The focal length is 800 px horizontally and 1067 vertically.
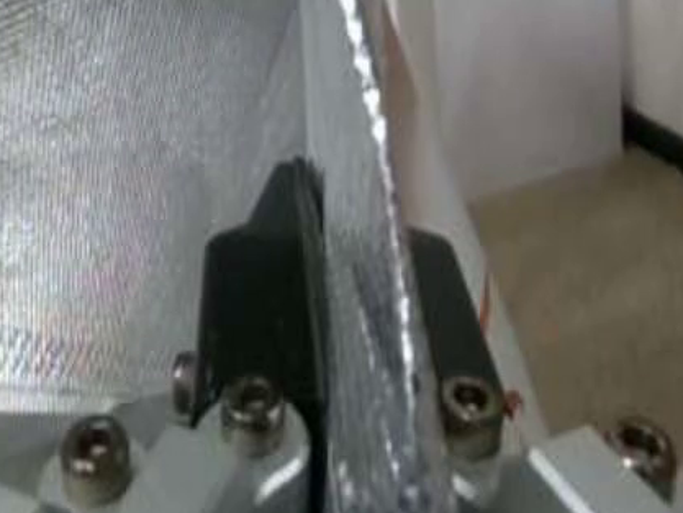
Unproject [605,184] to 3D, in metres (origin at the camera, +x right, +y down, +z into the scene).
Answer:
(0.464, -0.098, 1.467)

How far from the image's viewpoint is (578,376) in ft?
3.539

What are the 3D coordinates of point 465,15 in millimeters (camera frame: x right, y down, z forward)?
(213, -314, 1393)

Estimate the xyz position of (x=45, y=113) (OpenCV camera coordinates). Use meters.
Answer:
(-0.067, -0.024, 0.172)

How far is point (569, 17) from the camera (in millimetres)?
1440

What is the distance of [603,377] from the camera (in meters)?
1.064

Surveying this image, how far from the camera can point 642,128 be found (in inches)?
59.77

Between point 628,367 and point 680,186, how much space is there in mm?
437

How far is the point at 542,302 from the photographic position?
121.8 centimetres

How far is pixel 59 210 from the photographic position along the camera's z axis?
17.8 cm

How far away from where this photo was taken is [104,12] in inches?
6.69

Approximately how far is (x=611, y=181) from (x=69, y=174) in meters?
1.405

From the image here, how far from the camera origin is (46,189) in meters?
0.176

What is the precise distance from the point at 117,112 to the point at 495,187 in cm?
136.9

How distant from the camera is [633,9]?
1469mm

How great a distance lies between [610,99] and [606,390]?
60.3 centimetres
